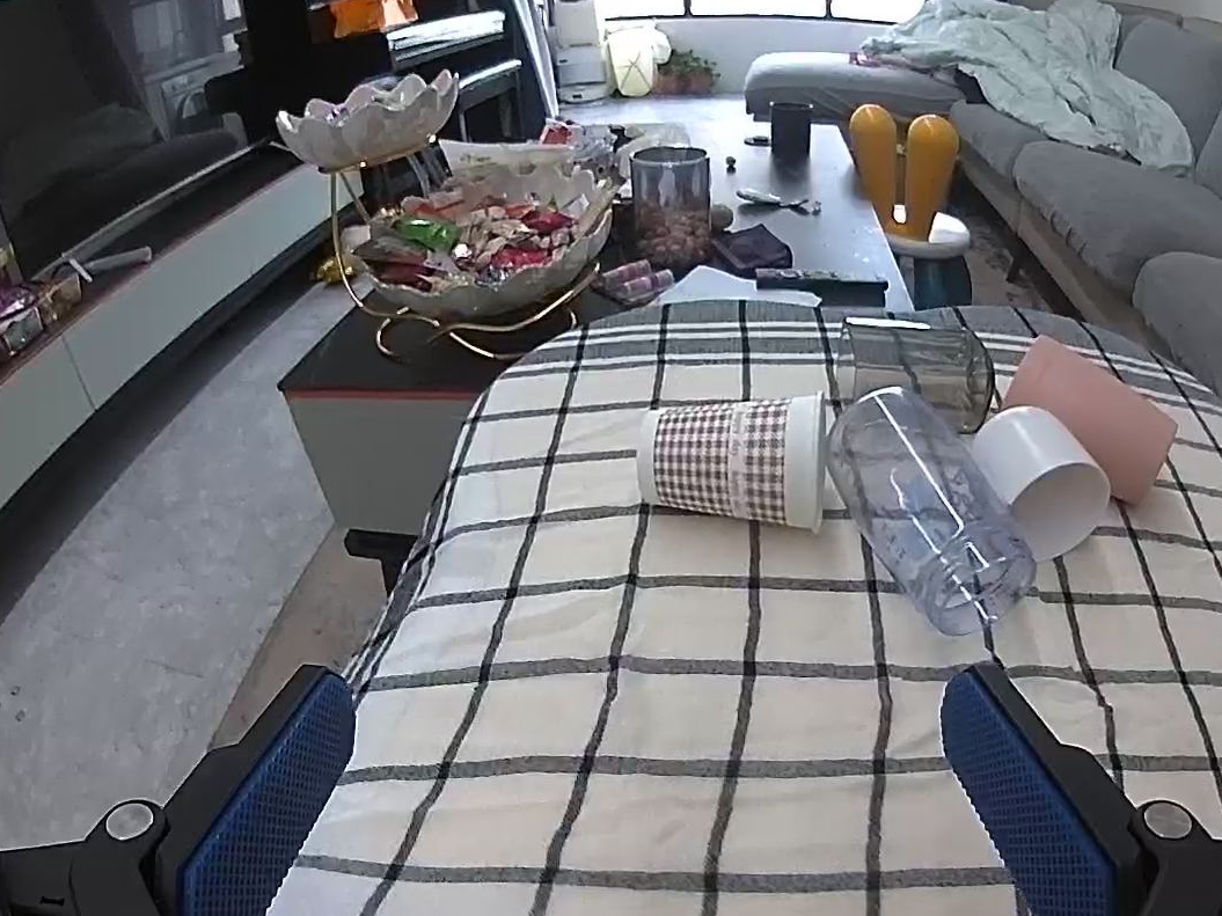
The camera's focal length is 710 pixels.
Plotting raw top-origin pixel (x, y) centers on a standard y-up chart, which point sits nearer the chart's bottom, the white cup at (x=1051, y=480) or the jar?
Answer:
the jar
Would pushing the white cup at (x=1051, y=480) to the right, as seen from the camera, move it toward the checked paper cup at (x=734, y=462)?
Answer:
no
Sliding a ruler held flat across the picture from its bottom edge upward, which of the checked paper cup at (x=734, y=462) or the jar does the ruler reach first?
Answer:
the checked paper cup
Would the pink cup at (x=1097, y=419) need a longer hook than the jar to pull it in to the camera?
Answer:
no
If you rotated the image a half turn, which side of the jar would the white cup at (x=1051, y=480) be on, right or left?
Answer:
left
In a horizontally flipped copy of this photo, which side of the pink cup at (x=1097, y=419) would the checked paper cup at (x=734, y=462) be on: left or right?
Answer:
right
